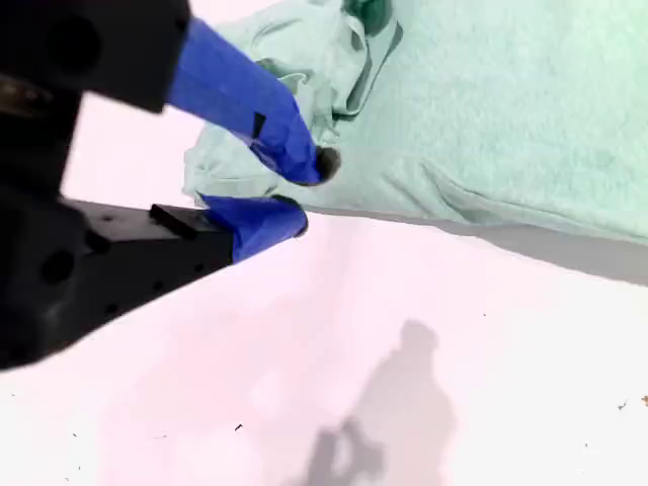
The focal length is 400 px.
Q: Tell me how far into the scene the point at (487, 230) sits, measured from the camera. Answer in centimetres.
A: 15.0 centimetres or so.
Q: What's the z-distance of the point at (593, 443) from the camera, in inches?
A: The camera is 4.8 inches from the point at (593, 443).
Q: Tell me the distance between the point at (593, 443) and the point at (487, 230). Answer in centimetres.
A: It comes to 7.6 centimetres.
